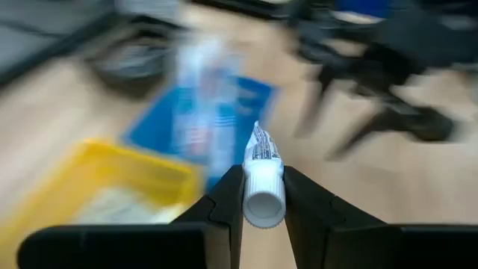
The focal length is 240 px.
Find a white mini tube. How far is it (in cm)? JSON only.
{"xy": [261, 183], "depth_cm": 8.6}
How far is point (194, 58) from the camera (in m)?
0.290
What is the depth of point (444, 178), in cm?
31.4
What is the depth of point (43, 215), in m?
0.189
